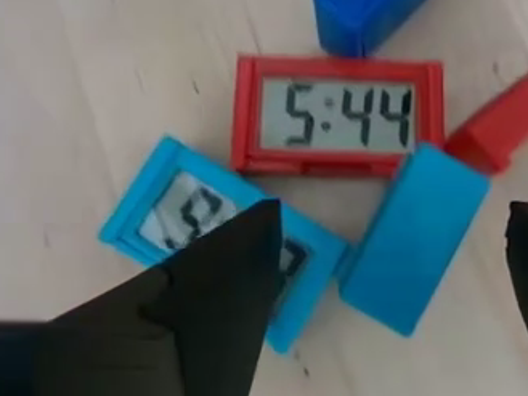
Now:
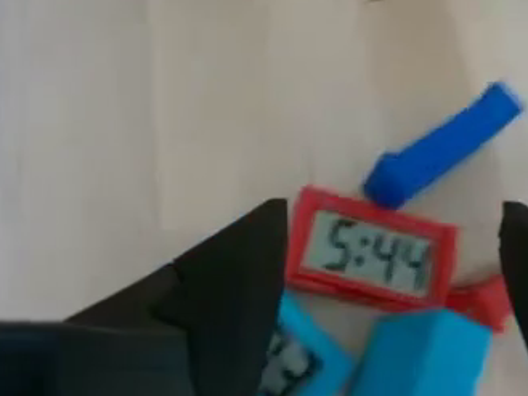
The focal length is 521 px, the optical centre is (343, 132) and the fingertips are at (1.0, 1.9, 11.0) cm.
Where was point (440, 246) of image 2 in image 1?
[422, 88]
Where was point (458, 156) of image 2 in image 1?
out of view
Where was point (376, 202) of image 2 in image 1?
[334, 54]
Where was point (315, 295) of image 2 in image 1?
[285, 177]
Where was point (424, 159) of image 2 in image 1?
out of view
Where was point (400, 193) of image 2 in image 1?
[359, 35]
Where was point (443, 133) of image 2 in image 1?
out of view
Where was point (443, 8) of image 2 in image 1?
out of view
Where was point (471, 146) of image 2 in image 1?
out of view
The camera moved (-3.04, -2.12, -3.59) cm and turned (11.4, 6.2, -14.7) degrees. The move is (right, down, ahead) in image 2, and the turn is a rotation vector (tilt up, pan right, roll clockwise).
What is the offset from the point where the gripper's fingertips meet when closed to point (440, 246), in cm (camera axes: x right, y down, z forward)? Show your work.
Same point in image 1: (422, 88)
Lens distortion: small
With the camera's turn undone = (422, 88) rotated by (-11.4, -6.2, 14.7) degrees = (361, 205)
Disparity in x = 361 - 440 = -79 px
Pixels from centre = 361 - 343 = 18 px
Depth = (focal length * move right - pixels from centre * move ahead) / disparity = (521 * (-3.04) - 18 * (-3.59)) / (-79) = (-1583.84 - (-64.62)) / (-79) = -1519.22 / (-79) = 19.2 cm
Right of the camera = (x - centre x) * depth / focal length = (440 - 343) * 19.2 / 521 = 3.6 cm
Down from the camera = (y - centre y) * depth / focal length = (246 - 132) * 19.2 / 521 = 4.2 cm
From the fingertips = (right, down, depth) - fingertips = (3.6, 4.2, 19.2) - (1.0, 1.9, 11.0) = (2.6, 2.3, 8.2) cm
Between the fingers? no
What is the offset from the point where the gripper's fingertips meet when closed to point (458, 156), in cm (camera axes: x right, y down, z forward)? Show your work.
Same point in image 1: out of view, so can't triangulate
Depth ≈ 19.2 cm
Right of the camera = (x - centre x) * depth / focal length = (458 - 343) * 19.2 / 521 = 4.2 cm
Down from the camera = (y - centre y) * depth / focal length = (156 - 132) * 19.2 / 521 = 0.9 cm
From the fingertips = (right, down, depth) - fingertips = (4.2, 0.9, 19.2) - (1.0, 1.9, 11.0) = (3.2, -1.0, 8.2) cm
Between the fingers? no
